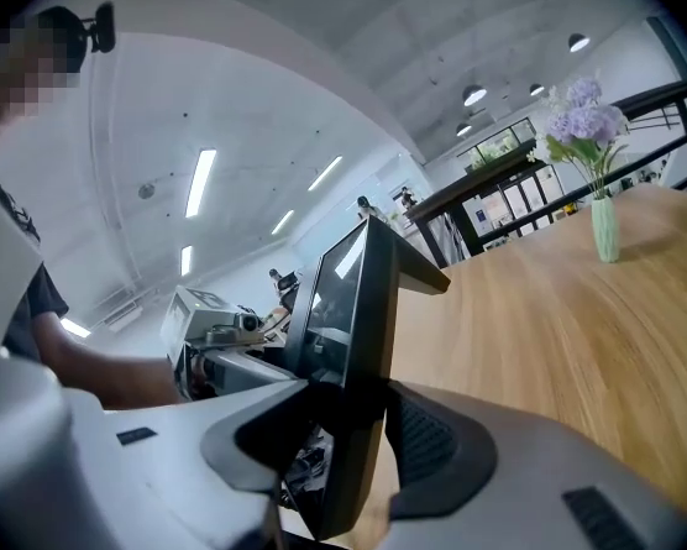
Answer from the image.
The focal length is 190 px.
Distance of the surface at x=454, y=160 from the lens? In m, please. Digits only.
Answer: 4.63
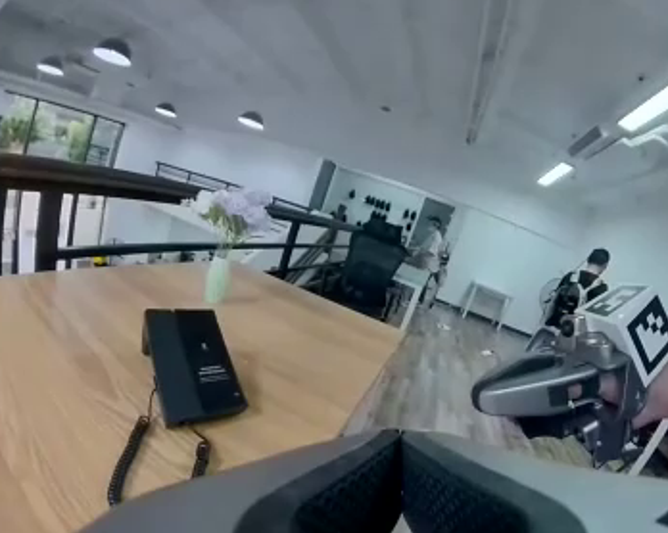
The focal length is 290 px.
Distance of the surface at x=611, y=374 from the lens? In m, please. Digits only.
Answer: 0.15
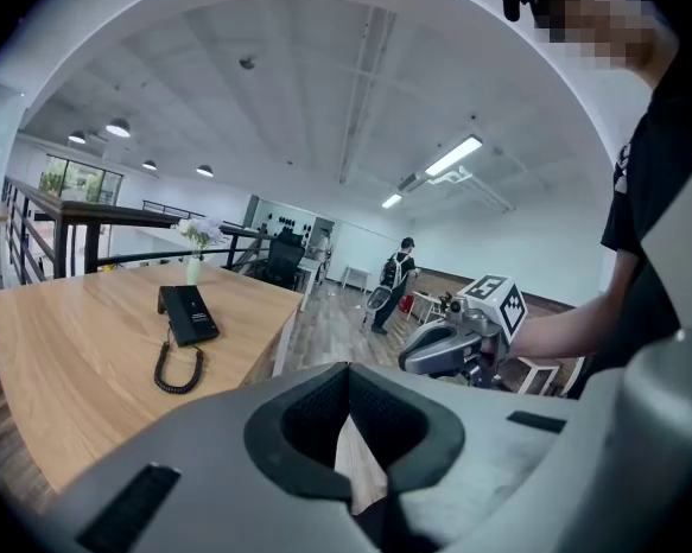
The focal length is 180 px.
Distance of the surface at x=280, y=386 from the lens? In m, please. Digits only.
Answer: 0.07
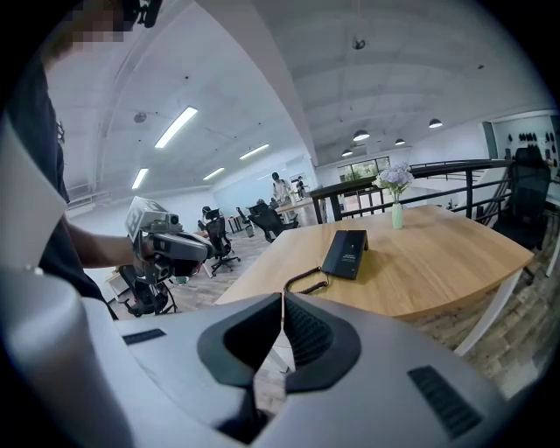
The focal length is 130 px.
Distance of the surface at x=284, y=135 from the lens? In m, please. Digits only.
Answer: 4.18
